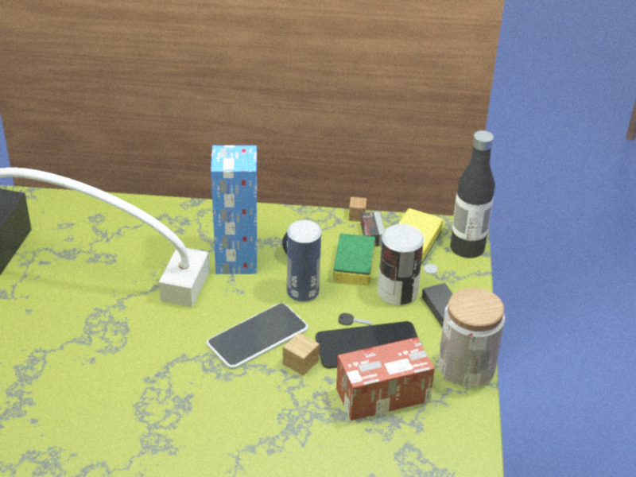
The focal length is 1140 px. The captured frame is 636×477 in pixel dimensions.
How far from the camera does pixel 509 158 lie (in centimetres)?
359.2

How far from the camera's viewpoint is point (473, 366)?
5.458 feet

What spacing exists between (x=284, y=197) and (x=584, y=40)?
2.125 metres

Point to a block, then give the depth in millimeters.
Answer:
[300,354], 1688 millimeters

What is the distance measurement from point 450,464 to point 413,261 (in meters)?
0.336

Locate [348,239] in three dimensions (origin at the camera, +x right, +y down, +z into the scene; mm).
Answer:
(51, 2, 1905)

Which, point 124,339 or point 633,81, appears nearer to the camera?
point 124,339

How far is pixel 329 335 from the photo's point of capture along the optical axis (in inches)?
69.39

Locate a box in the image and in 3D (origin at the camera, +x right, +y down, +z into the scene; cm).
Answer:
[384, 378], at (9.4, 19.9, 161.1)

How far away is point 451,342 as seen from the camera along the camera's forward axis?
165.5 cm

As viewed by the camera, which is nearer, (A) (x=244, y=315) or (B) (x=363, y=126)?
(A) (x=244, y=315)

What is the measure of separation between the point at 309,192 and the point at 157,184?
32.5 centimetres

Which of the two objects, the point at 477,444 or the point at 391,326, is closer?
the point at 477,444

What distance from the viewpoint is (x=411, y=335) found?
1.768m

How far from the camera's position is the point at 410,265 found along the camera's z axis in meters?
1.773

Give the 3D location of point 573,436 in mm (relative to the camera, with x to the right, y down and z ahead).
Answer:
(615, 476, 2737)

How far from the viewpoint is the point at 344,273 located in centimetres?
185.1

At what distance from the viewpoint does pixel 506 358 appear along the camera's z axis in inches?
115.22

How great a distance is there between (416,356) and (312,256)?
24.1cm
